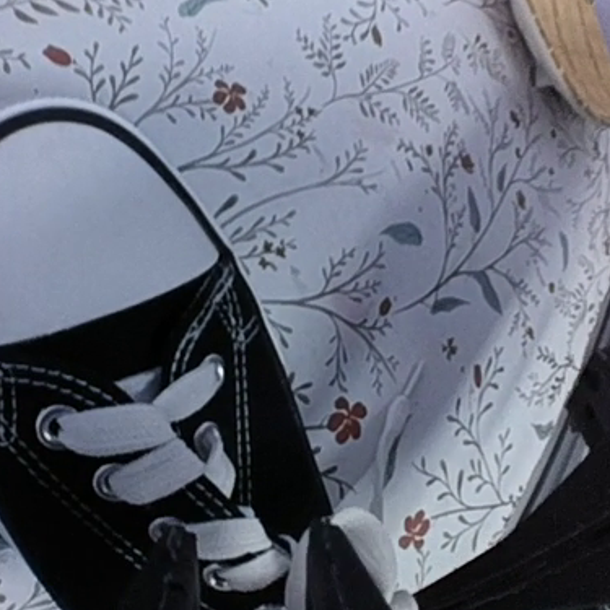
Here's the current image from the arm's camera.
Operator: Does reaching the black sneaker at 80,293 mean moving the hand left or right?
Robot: Left.
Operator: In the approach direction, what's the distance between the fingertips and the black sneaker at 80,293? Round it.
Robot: Around 3 centimeters.
